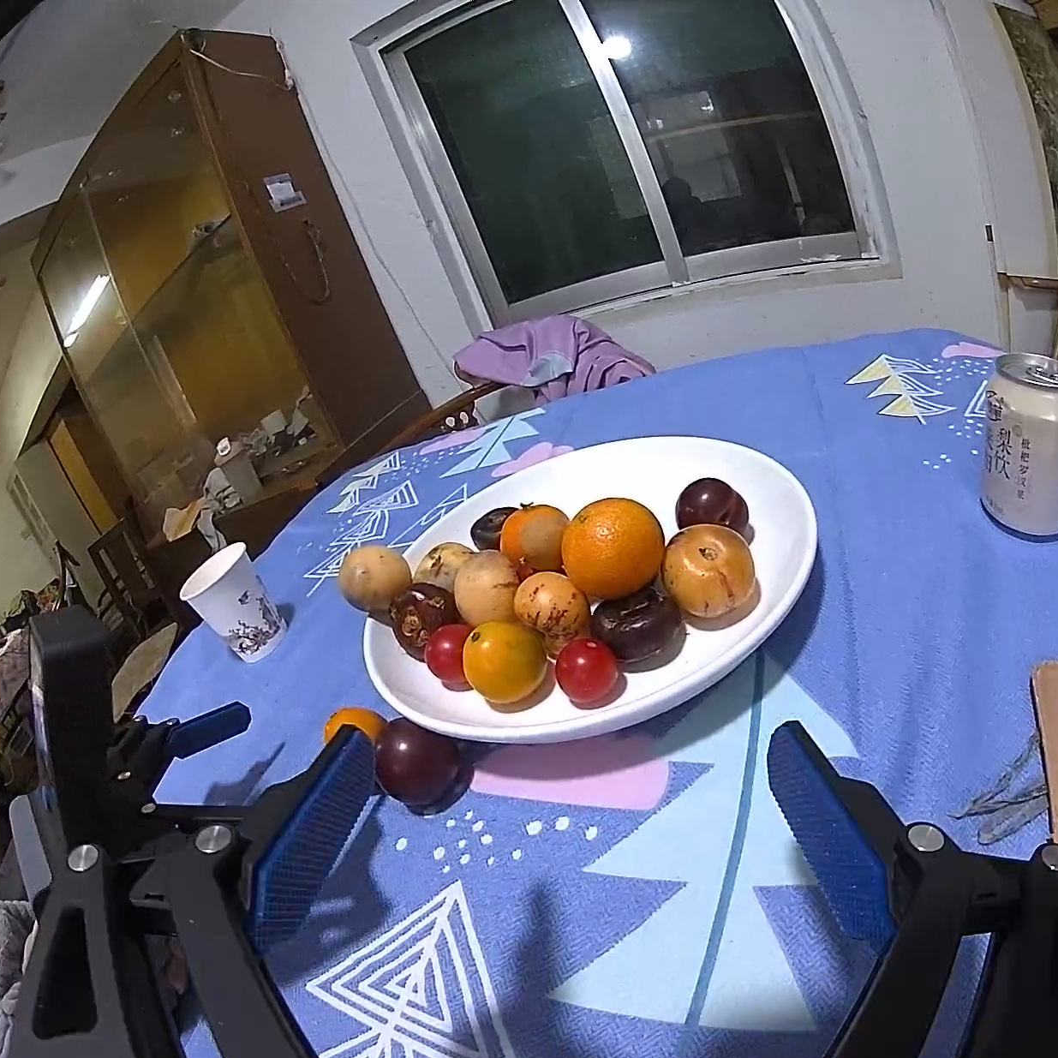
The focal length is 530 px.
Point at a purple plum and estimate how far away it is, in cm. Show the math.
Location: (712, 505)
Edge pixels: (677, 502), (748, 507)
Apparent span = sqrt((748 - 677)^2 + (507 - 502)^2) = 71 px
Actual span ≈ 3.9 cm
Depth = focal length * actual span / apparent span = 530 * 3.9 / 71 = 29.1 cm
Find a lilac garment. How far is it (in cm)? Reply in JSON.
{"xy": [548, 355], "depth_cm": 106.7}
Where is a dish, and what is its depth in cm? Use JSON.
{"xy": [774, 489], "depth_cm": 28.1}
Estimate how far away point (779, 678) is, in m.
0.218
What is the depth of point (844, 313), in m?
1.081
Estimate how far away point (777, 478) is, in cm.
28.0
